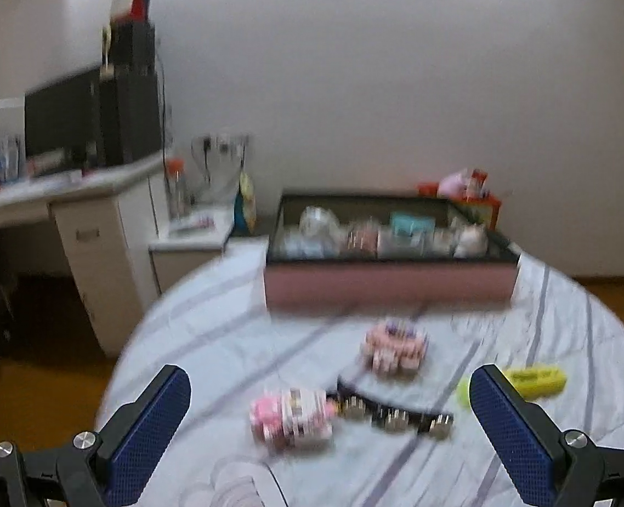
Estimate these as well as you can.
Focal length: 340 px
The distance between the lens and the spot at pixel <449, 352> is 0.275 m.
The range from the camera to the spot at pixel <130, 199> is 1.033 m.
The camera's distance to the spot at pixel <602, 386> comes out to 0.204 m.
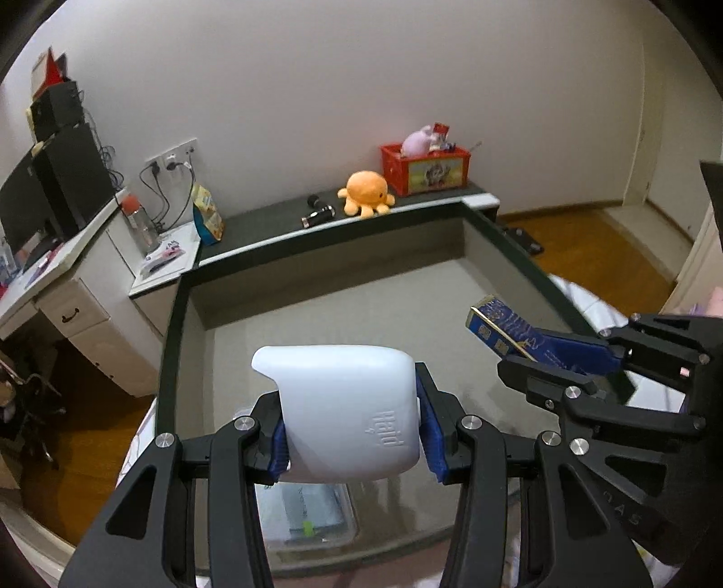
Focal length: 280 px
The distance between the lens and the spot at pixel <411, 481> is 0.137 m.
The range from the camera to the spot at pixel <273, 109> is 0.848 m.
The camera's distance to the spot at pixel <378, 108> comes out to 0.950 m.
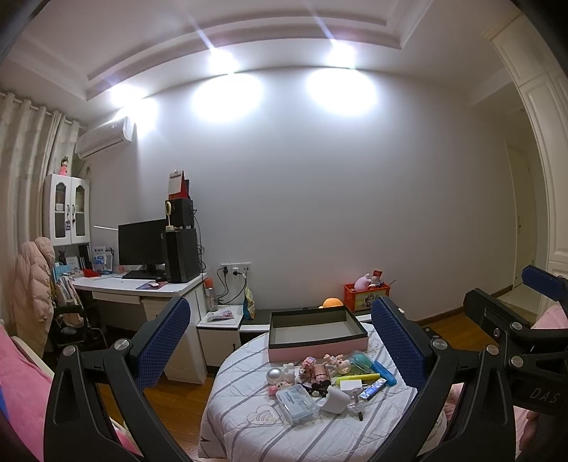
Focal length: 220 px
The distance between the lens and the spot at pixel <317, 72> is 1.649 m.
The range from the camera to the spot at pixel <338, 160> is 1.674 m.
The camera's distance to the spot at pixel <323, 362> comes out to 0.486 m.
